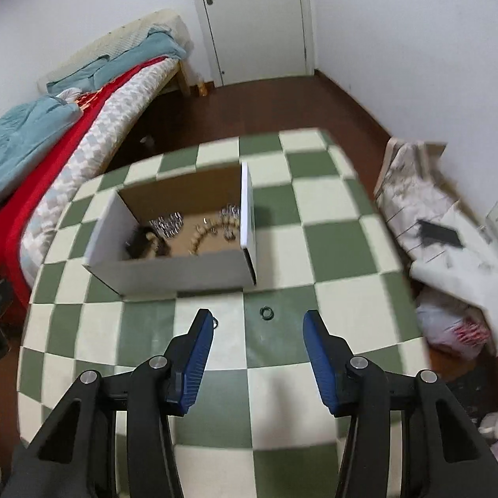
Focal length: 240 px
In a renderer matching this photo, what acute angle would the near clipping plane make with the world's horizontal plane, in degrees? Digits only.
35
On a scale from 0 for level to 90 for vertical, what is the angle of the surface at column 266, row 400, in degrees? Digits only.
0
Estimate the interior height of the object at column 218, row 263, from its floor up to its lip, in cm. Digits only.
6.9
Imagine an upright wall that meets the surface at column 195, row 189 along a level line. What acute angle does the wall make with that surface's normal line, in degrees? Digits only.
86
